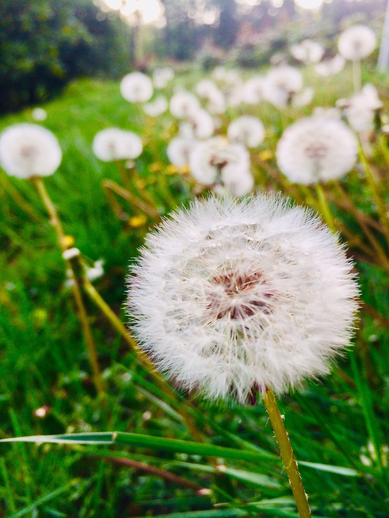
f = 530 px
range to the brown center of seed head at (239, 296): 11 cm.
